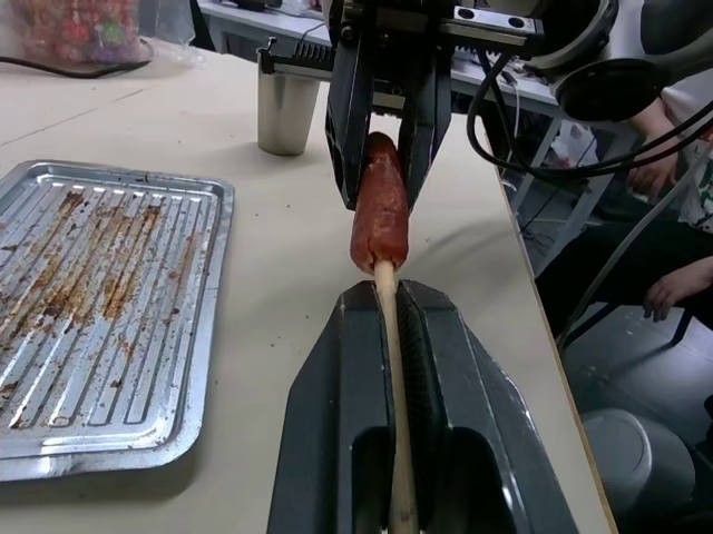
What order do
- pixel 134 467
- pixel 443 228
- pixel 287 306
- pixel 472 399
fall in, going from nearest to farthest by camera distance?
1. pixel 472 399
2. pixel 134 467
3. pixel 287 306
4. pixel 443 228

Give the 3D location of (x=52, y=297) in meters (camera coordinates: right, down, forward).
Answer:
(-0.148, 0.013, 0.215)

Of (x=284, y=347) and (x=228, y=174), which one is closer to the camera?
(x=284, y=347)

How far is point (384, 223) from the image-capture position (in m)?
0.111

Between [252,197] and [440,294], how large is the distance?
0.279 m

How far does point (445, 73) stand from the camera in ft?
0.522

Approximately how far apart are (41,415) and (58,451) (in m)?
0.021

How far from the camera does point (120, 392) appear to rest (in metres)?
0.179

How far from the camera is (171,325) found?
21.2 cm

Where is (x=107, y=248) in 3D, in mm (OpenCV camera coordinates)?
(-142, -13, 252)

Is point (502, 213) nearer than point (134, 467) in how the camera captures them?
No

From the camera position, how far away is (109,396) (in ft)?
0.581

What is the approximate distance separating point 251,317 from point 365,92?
0.448 ft

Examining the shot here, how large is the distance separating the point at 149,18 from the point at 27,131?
0.260 m

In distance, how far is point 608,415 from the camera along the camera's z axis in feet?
1.281

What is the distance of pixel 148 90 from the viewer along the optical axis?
0.494m

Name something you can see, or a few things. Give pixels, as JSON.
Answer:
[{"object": "seated person", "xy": [668, 227]}]

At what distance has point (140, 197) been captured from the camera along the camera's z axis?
30.0cm
